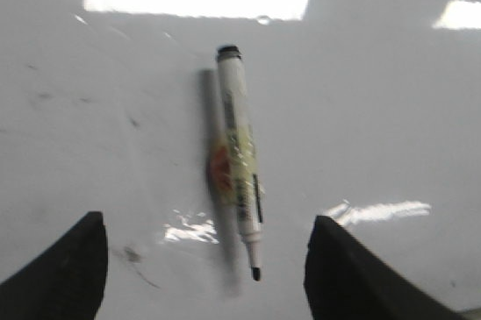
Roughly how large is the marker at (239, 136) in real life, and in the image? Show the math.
Actual size ≈ 13.8 cm
Edges: (228, 45), (257, 279)
Apparent size = √((257 − 228)² + (279 − 45)²) = 236 px
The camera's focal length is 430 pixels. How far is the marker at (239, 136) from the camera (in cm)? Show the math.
Depth = focal length × actual size / apparent size = 430 × 13.8 / 236 = 25.1 cm
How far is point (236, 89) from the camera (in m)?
0.256
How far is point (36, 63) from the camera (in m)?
0.243
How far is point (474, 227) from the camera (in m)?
0.327
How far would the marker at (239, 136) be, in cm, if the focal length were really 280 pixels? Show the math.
Depth = focal length × actual size / apparent size = 280 × 13.8 / 236 = 16.4 cm
